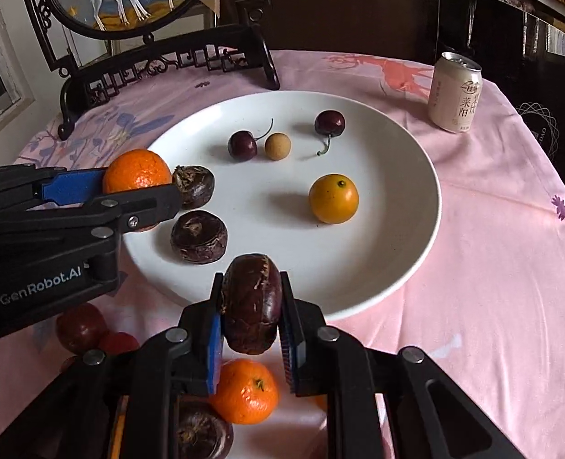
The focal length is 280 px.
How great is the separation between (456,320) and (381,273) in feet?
0.23

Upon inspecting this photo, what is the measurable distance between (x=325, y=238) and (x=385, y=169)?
9.2cm

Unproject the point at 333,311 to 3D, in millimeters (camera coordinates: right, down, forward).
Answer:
(27, 43, 142)

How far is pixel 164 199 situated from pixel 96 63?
1.415ft

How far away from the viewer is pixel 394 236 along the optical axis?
19.1 centimetres

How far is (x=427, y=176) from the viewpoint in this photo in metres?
0.20

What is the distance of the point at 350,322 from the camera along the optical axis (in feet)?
0.55

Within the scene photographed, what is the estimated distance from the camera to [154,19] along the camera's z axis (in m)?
0.31

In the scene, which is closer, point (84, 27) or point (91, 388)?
point (91, 388)

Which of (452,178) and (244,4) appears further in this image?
(244,4)

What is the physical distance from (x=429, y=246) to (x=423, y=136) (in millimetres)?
186

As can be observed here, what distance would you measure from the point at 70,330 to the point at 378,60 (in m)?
0.59

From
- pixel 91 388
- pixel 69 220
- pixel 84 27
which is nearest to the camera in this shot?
pixel 91 388

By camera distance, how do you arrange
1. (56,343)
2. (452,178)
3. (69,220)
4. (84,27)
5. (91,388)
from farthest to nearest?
(84,27), (452,178), (56,343), (69,220), (91,388)

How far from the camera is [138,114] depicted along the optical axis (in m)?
0.35

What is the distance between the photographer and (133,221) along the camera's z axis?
0.10 meters

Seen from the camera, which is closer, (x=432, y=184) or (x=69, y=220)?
(x=69, y=220)

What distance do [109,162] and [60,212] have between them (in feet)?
0.89

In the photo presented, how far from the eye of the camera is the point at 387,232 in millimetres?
198

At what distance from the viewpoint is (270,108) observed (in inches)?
11.40

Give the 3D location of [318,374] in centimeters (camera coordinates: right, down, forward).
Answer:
(1.1, 4.0, 6.9)

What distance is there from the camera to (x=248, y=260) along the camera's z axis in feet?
0.33

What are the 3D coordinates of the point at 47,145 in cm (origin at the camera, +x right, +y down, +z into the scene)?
(-42.1, -14.6, 35.8)
